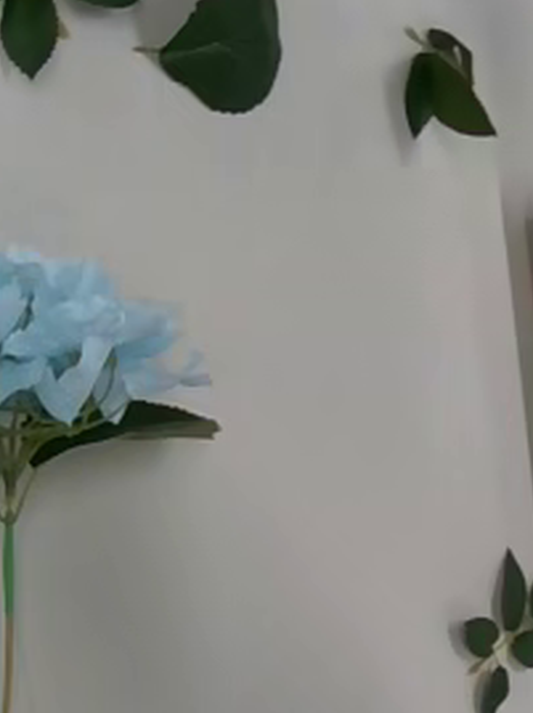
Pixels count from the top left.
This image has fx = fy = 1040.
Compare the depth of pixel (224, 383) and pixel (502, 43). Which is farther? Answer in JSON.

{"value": "pixel (502, 43)"}

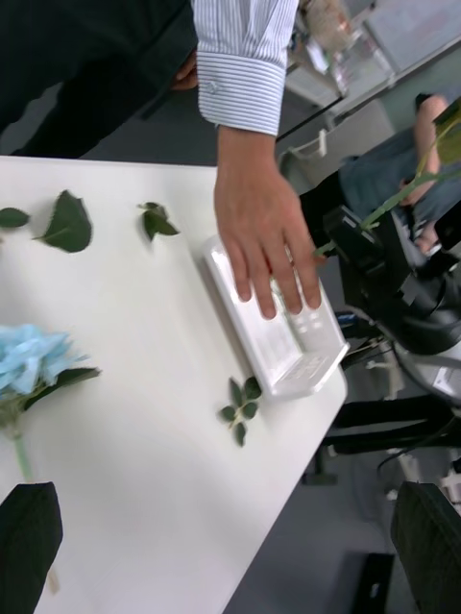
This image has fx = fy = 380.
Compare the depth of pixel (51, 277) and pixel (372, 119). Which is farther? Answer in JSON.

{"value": "pixel (372, 119)"}

